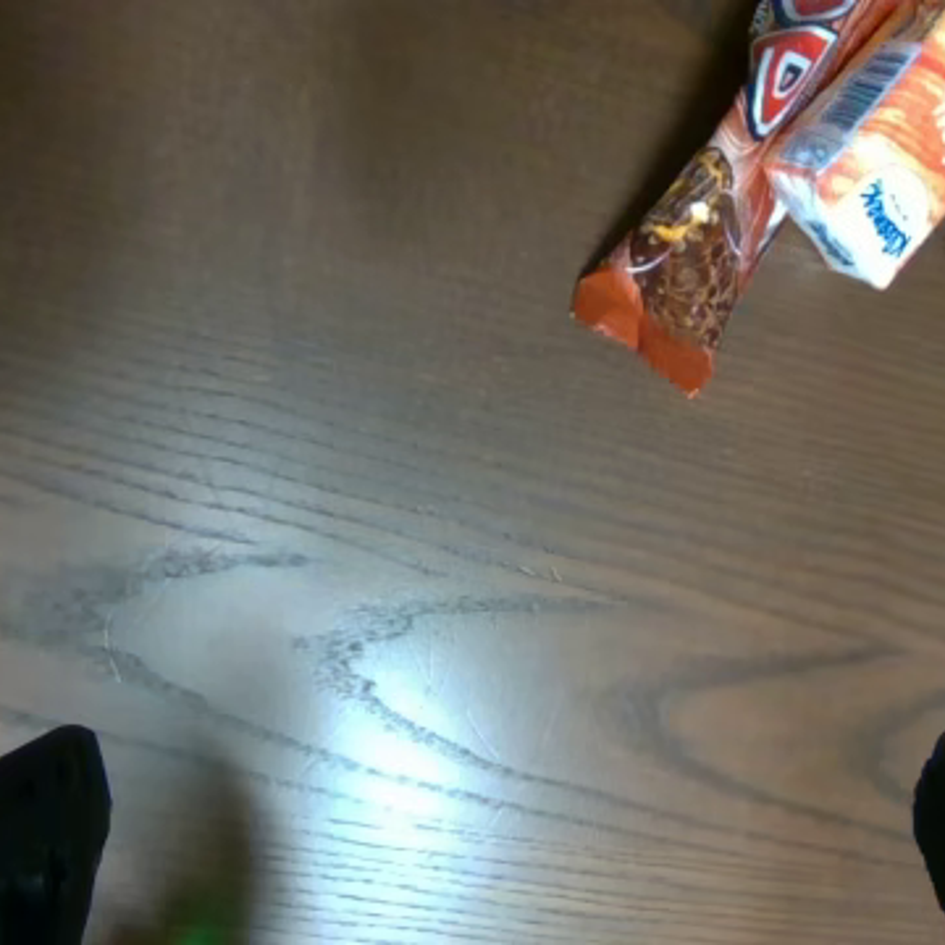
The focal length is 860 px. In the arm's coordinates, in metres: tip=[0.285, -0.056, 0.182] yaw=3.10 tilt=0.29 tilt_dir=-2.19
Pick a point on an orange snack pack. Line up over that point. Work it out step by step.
Orange snack pack: pixel (901, 135)
Spot straight below the gripper: (412, 449)
Error right in the picture ≈ 0.134 m
Error up in the picture ≈ 0.096 m
Picture right, in the arm's axes = (cos(yaw), sin(yaw)) = (cos(3.10), sin(3.10)) = (-0.999, 0.042)
Picture up, in the arm's axes = (-sin(yaw), cos(yaw)) = (-0.042, -0.999)
Move = error right · picture right + error up · picture up = 0.134 · (-0.999, 0.042) + 0.096 · (-0.042, -0.999) = (-0.138, -0.090) m
Target = tip + move = (0.285, -0.056) + (-0.138, -0.090) = (0.147, -0.146) m
Length of the move = √((-0.138)² + (-0.090)²) = 0.165 m
Lined up already (within 0.02 m)? 0.165 ≥ 0.02, so no
